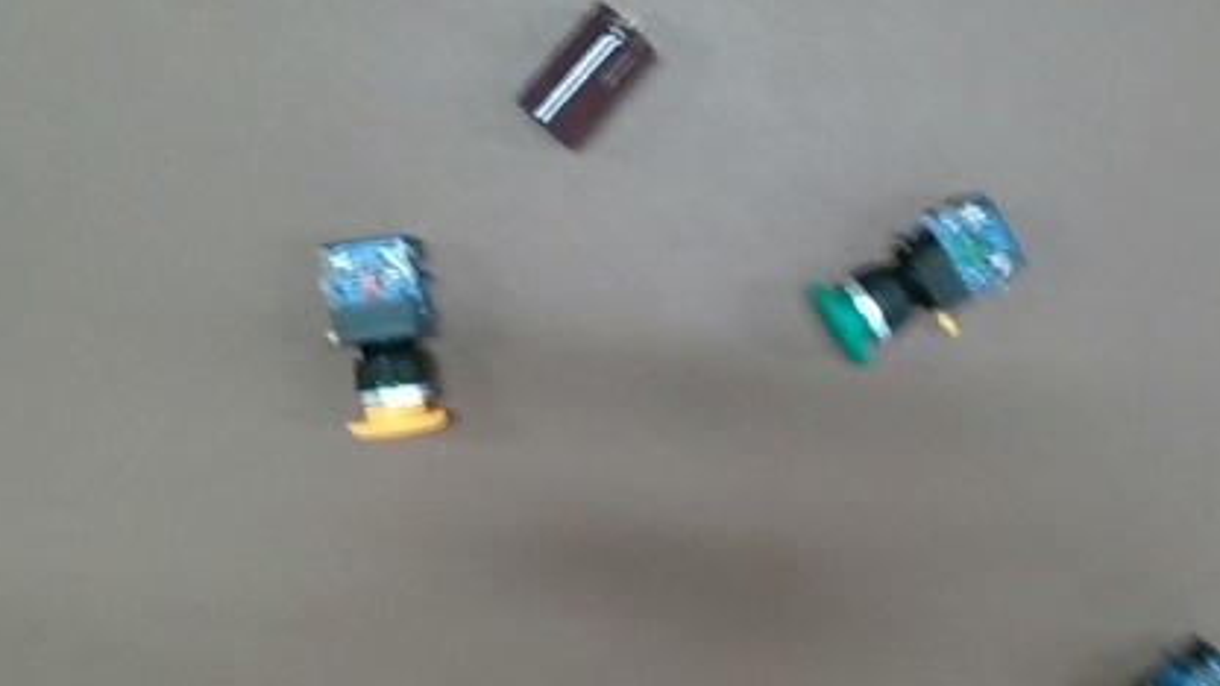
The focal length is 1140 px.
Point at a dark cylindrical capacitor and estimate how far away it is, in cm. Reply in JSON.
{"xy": [605, 54], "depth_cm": 43.2}
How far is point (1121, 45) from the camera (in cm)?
45.3
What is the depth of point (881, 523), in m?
0.484
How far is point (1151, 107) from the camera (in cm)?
45.7
